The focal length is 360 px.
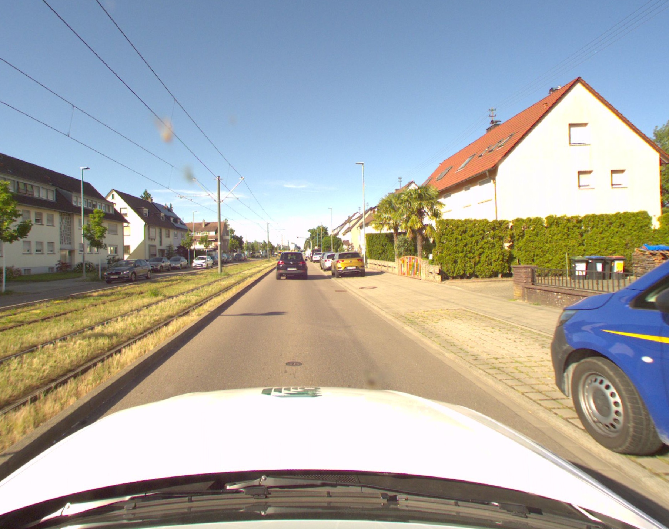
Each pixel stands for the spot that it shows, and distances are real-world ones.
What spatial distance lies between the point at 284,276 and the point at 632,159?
20.6 m

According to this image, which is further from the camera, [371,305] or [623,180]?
[623,180]

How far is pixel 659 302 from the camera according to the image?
94.8 inches

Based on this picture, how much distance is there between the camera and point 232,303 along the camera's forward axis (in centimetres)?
1061

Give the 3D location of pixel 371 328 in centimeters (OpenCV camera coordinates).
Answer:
(69, 126, 753)

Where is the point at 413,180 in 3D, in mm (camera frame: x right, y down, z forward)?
(11169, -12239, 54202)

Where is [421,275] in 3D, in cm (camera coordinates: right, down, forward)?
(392, 50, 1749)

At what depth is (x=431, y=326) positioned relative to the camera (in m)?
7.53

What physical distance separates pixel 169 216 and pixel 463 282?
61017 millimetres

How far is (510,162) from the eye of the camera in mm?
21705

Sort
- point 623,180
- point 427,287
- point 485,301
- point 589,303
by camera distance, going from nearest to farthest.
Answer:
point 589,303, point 485,301, point 427,287, point 623,180

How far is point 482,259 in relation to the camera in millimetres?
16200

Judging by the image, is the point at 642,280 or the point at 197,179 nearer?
the point at 642,280

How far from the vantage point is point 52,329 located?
676 centimetres

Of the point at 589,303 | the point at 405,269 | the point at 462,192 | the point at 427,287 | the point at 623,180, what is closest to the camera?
the point at 589,303

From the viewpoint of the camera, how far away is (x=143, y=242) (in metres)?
50.6

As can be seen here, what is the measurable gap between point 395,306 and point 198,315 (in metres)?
5.21

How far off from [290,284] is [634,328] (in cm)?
1545

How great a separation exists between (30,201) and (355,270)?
28510 mm

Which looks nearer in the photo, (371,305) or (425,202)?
(371,305)

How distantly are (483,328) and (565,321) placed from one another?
397cm

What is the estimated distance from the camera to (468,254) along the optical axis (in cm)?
1620

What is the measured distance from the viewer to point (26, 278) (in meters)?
22.3
